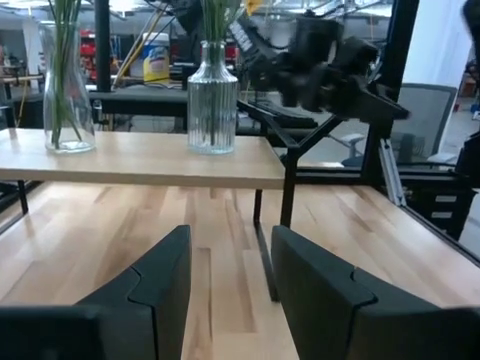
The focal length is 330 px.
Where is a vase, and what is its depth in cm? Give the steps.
Position in the image: (212, 88)
Endpoints: (188, 96), (236, 98)
Span in the image = sqrt((236 - 188)**2 + (98 - 96)**2) = 48 px
Actual span ~ 5.9 cm
Depth = focal length * actual span / span in the image = 330 * 5.9 / 48 = 40.6 cm
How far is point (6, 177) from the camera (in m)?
0.32
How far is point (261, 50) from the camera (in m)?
0.57
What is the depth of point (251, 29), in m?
0.59
